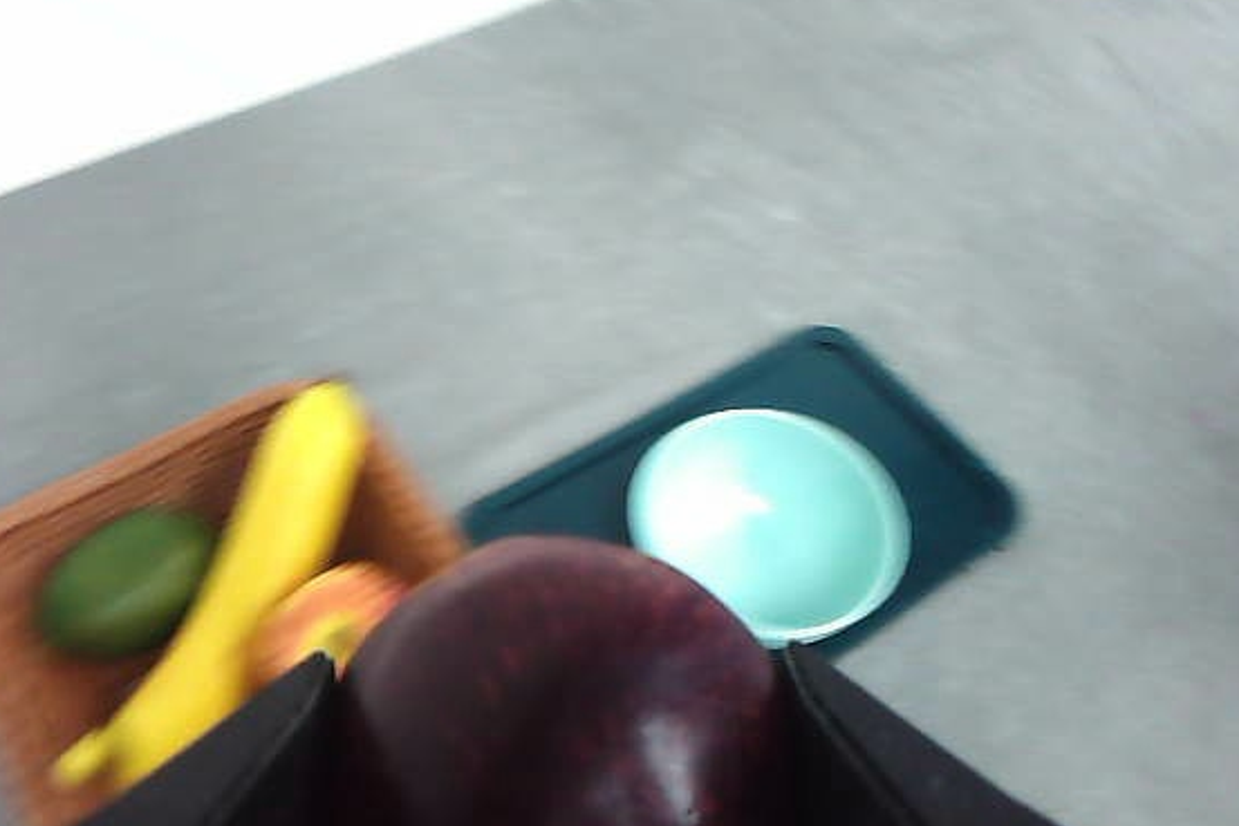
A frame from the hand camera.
How far is the red-yellow apple located at (325, 616) from where the picture was taken in centimeters? Return JSON. Answer: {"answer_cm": 41.1}
Determine the distance from the plum located at (563, 759) to the dark tray located at (957, 486). (Unit: centimeters) Return JSON. Answer: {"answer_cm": 50.7}
Guess how far the plum located at (563, 759) is from the lens. (Unit: centimeters) Return JSON. Answer: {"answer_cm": 9.1}
How far would I have to move to get from the banana located at (265, 542) to the red-yellow apple located at (325, 616) in a straight line in centimeters? Return JSON. Answer: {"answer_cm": 5.3}
Depth reading at the green fruit located at (126, 580) in centimeters? Return JSON. Answer: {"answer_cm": 43.7}
